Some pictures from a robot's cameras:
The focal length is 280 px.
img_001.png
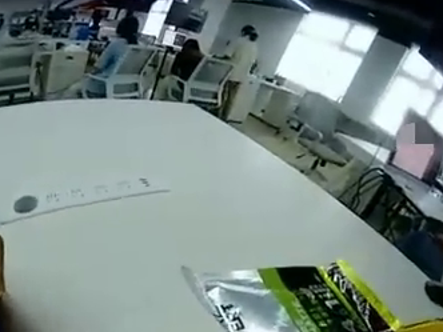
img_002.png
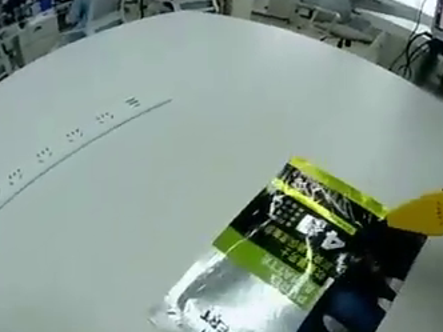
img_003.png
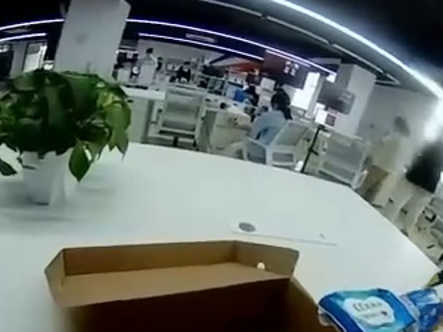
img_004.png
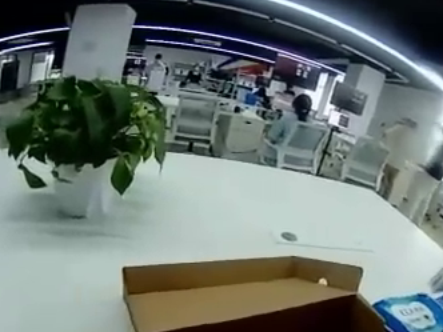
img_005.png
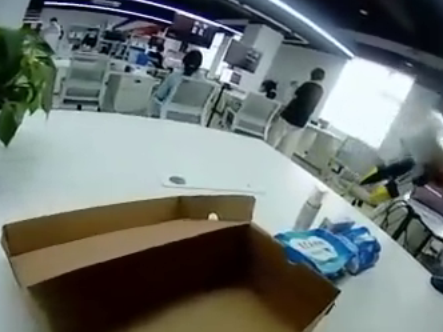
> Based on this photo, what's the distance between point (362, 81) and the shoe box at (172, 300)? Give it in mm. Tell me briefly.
About 5239mm apart.
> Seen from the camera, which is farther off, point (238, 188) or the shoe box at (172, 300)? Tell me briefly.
point (238, 188)
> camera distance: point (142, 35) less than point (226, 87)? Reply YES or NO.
NO
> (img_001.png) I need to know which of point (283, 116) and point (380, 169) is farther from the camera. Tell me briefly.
point (283, 116)
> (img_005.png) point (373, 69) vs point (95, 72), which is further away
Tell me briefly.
I think point (373, 69).
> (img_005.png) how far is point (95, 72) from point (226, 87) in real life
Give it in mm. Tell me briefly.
Roughly 1740mm in a straight line.
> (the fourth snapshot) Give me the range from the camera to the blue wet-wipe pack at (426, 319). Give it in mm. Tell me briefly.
It's roughly 343mm from the lens.
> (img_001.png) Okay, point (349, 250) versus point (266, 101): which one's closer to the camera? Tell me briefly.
Point (349, 250) is nearer the lens.
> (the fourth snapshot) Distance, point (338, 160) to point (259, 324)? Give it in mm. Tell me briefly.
My estimate is 3385mm.
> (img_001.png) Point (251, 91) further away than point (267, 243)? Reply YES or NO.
YES
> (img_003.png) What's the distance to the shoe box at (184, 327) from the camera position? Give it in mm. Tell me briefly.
About 291mm.
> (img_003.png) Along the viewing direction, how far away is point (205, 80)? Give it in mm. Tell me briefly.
It's about 6601mm away.
